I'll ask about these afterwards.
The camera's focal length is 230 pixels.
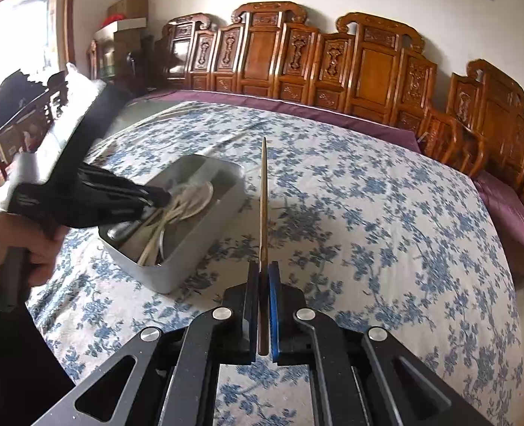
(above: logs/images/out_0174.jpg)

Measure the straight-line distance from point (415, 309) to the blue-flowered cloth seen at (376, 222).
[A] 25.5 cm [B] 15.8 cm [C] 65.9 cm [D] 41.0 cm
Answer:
B
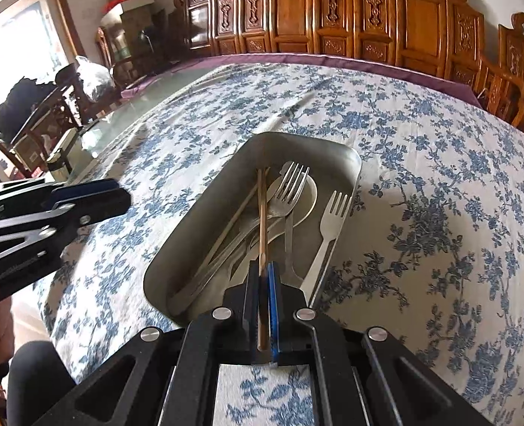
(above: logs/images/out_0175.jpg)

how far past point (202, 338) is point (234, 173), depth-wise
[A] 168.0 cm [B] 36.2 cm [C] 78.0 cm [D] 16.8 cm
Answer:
D
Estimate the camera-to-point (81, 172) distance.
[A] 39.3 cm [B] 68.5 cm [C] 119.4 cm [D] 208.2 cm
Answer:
A
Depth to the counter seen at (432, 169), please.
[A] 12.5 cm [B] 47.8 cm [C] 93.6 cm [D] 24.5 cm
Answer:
D
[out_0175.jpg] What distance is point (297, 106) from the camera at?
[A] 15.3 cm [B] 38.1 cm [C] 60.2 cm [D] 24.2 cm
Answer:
B
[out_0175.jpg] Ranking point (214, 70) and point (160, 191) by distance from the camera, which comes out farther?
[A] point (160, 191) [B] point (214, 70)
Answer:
B
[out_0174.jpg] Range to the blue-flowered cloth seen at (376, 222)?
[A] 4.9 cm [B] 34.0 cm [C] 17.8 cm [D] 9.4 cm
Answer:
B
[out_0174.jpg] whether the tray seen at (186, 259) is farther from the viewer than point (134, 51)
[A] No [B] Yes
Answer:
A
